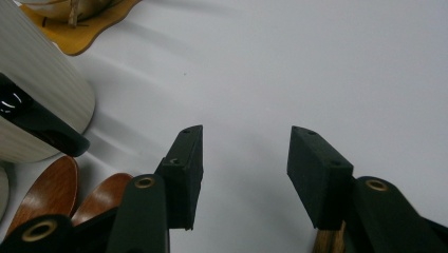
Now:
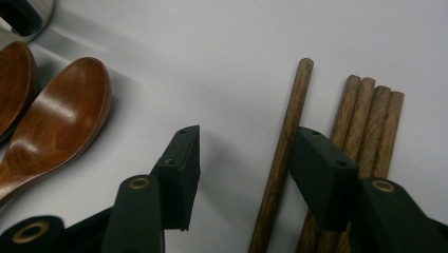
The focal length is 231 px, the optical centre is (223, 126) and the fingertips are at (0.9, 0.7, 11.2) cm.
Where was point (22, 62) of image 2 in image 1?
[70, 172]
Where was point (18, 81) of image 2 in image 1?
[64, 187]
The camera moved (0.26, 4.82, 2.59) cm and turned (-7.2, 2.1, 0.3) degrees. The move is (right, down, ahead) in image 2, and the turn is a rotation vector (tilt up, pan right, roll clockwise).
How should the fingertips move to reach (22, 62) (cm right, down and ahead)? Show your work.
Same point in image 1: (70, 172)
Lens distortion: small
Corrected for the turn = (70, 172) rotated by (7.2, -2.1, -0.3) degrees = (60, 144)
Disparity in y = 144 - 62 = 82 px
Pixels from centre = 144 - 126 = 18 px
Depth = (focal length * move down - pixels from centre * move ahead) / disparity = (231 * 4.82 - 18 * 2.59) / 82 = (1113.42 - 46.62) / 82 = 1066.8 / 82 = 13.0 cm
Right of the camera ≈ -11.5 cm
Down from the camera ≈ -3.6 cm
Offset = (right, down, depth) - fingertips = (-11.5, -3.6, 13.0) - (0.9, 0.7, 11.2) = (-12.4, -4.3, 1.8) cm
Would closing now pinch that exact spot? no
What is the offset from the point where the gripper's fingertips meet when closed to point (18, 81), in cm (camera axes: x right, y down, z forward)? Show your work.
Same point in image 1: (64, 187)
Lens distortion: small
Corrected for the turn = (64, 187) rotated by (7.2, -2.1, -0.3) degrees = (56, 159)
Disparity in y = 159 - 81 = 78 px
Pixels from centre = 159 - 126 = 33 px
Depth = (focal length * move down - pixels from centre * move ahead) / disparity = (231 * 4.82 - 33 * 2.59) / 78 = (1113.42 - 85.47) / 78 = 1027.95 / 78 = 13.2 cm
Right of the camera ≈ -11.9 cm
Down from the camera ≈ -2.6 cm
Offset = (right, down, depth) - fingertips = (-11.9, -2.6, 13.2) - (0.9, 0.7, 11.2) = (-12.8, -3.3, 2.0) cm
Would closing now pinch that exact spot? no
